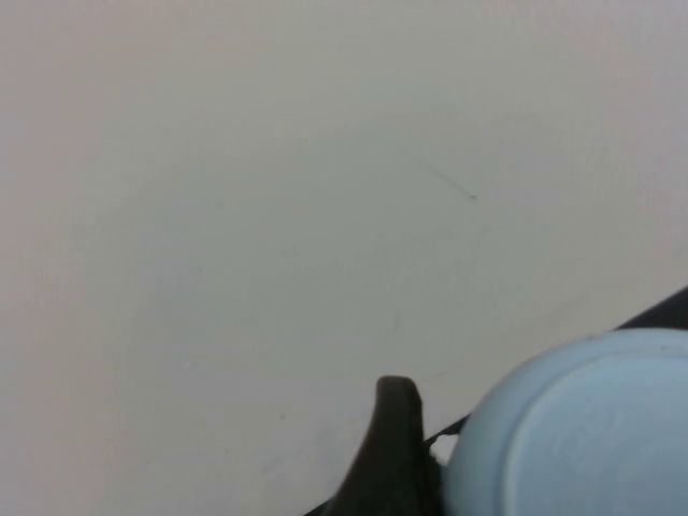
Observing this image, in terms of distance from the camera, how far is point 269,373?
1.917 feet

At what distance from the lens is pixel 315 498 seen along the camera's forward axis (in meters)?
0.648

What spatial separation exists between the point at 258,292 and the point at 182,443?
148 millimetres

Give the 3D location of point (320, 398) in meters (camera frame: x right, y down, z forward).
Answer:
(-0.024, 0.126, 0.613)

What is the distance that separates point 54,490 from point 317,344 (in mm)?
243

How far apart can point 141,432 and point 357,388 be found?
19.8 centimetres

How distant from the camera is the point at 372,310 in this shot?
600 mm

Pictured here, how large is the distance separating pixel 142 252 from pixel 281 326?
5.36 inches

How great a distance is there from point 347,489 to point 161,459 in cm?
52.9

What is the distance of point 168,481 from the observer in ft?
1.881

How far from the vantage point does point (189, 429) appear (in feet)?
1.864

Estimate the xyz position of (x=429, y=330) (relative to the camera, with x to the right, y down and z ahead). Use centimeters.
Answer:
(8.0, 6.5, 63.5)

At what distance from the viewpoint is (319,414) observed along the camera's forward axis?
0.619 m

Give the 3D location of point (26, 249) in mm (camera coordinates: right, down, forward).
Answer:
(-227, -10, 468)

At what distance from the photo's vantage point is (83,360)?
0.508 meters

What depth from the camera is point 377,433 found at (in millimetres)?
93

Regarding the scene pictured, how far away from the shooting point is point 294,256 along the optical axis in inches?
21.86

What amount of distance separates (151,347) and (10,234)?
5.35 inches
